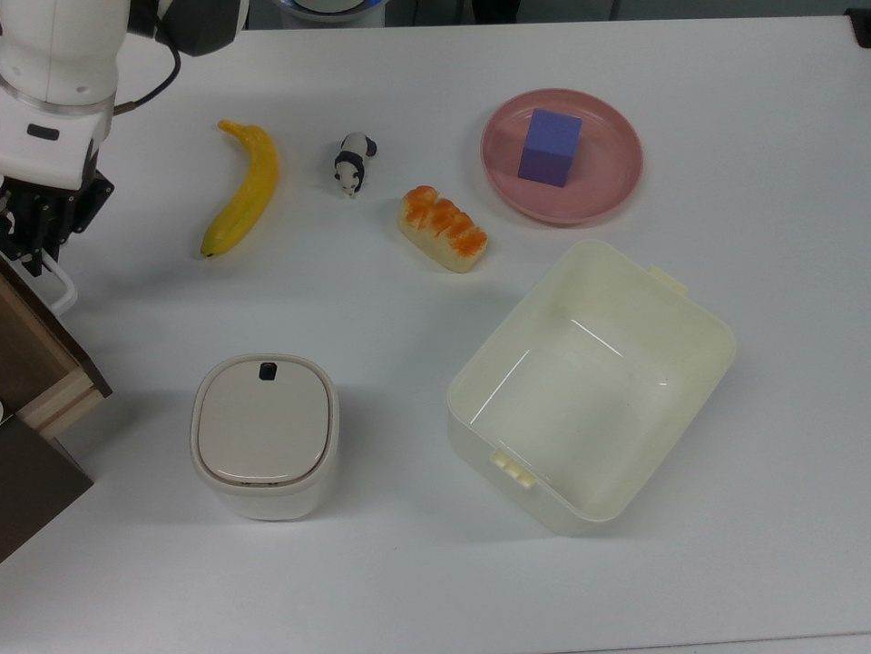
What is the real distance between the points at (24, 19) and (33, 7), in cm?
1.3
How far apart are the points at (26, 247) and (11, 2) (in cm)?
25.3
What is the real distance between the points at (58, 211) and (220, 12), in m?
0.24
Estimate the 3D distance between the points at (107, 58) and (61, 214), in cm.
18.8
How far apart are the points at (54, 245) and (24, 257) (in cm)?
2.9
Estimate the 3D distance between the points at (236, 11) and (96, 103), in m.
0.13
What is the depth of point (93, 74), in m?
0.59
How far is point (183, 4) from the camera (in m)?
0.62
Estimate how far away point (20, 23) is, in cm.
54.8
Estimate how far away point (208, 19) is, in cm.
63.3
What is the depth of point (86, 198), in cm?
75.5
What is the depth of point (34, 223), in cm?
70.9
